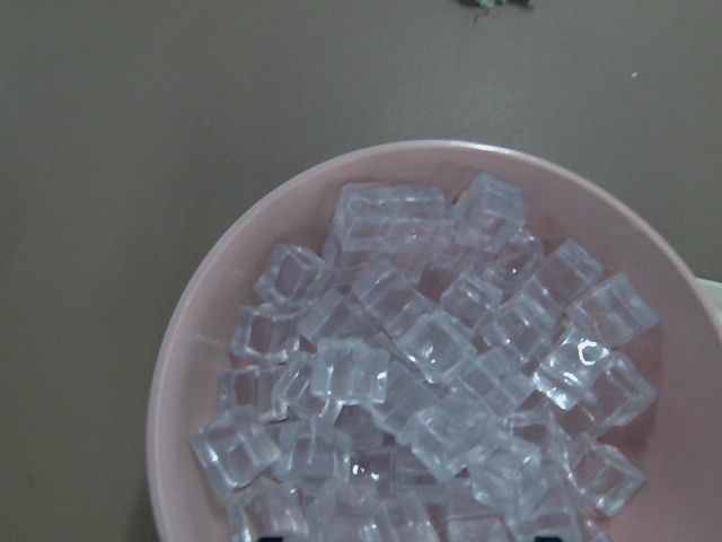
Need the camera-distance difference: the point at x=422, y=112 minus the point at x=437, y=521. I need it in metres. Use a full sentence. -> The camera's distance to the point at x=422, y=112 is greater than its distance to the point at x=437, y=521 by 0.105 metres.
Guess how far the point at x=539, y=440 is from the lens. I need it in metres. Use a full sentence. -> The distance from the camera to the point at x=539, y=440 is 0.202 metres.
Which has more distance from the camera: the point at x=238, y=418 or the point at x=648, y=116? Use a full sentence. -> Comparing the point at x=648, y=116 with the point at x=238, y=418, the object at greater depth is the point at x=648, y=116.
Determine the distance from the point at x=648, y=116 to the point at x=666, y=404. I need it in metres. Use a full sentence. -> The distance from the point at x=648, y=116 to the point at x=666, y=404 is 0.177 metres.
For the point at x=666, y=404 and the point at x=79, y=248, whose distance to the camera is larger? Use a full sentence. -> Of the point at x=666, y=404 and the point at x=79, y=248, the more remote from the camera is the point at x=79, y=248.
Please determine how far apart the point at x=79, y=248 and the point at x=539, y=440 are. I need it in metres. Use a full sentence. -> From the point at x=79, y=248 to the point at x=539, y=440 it is 0.244 metres.
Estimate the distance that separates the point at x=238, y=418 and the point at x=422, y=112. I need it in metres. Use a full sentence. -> The segment joining the point at x=238, y=418 and the point at x=422, y=112 has a length of 0.196 metres.
